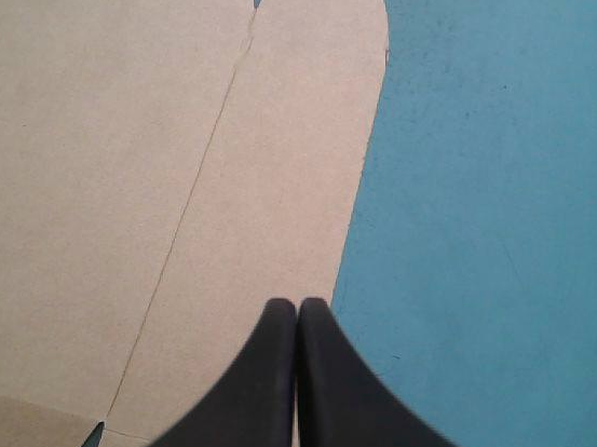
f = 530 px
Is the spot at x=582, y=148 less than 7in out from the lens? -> No
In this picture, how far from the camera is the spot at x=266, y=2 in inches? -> 14.5
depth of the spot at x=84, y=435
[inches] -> 10.7
